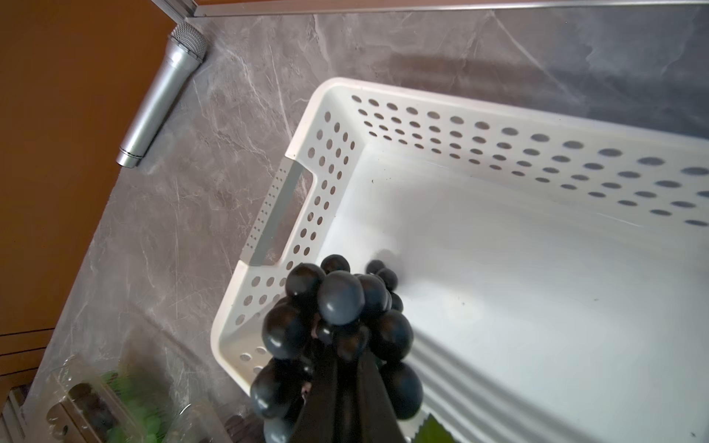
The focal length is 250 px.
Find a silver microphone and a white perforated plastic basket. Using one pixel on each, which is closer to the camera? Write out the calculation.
Silver microphone: pixel (185, 50), depth ≈ 36.9 cm
White perforated plastic basket: pixel (535, 220), depth ≈ 18.9 cm
Compare the depths: 18.9 < 36.9
Closer to the camera: white perforated plastic basket
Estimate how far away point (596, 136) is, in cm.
12.4
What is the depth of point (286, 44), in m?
0.337
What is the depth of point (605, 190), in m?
0.156
